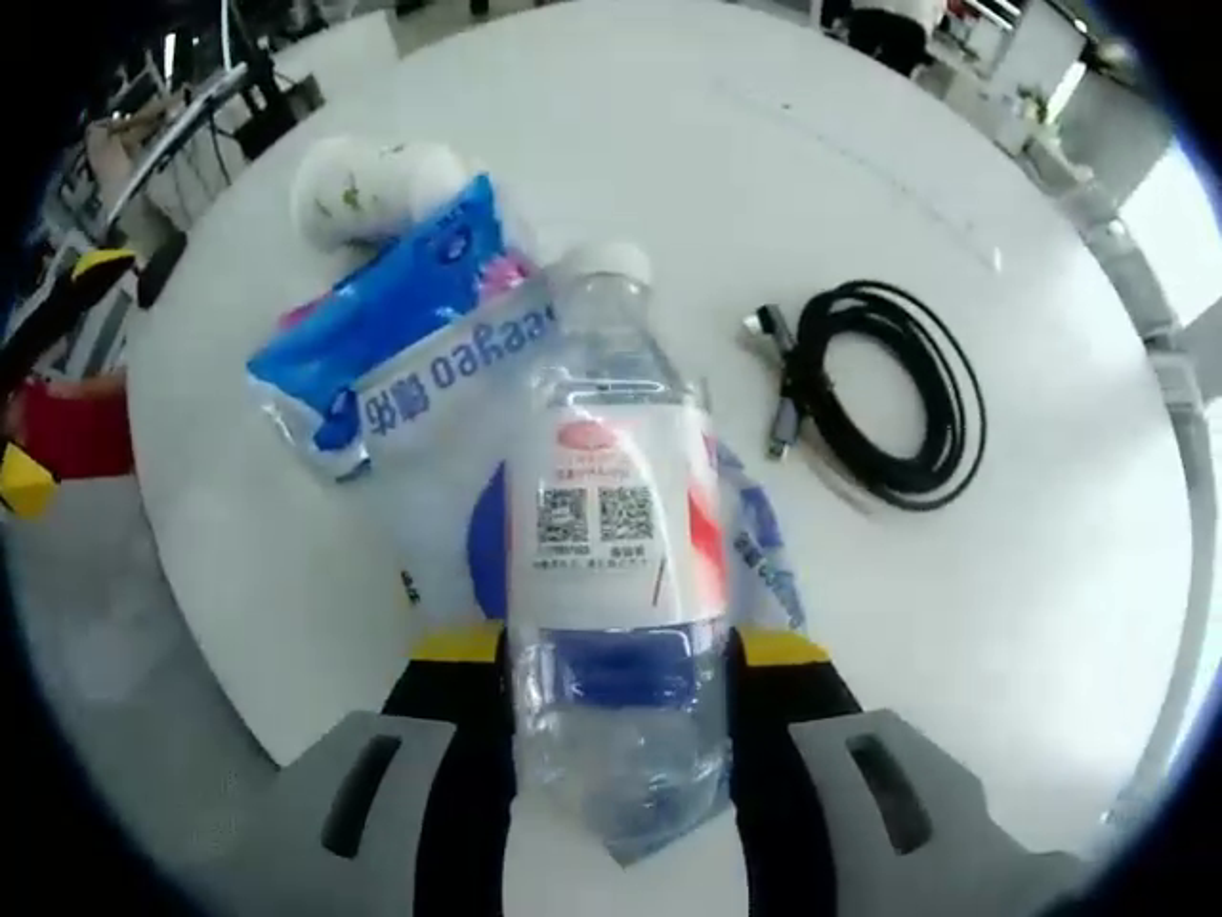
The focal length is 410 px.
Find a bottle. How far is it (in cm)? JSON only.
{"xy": [617, 564], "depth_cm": 8.7}
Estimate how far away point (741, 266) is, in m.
0.180
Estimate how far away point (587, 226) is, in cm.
18.5
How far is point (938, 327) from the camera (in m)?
0.179
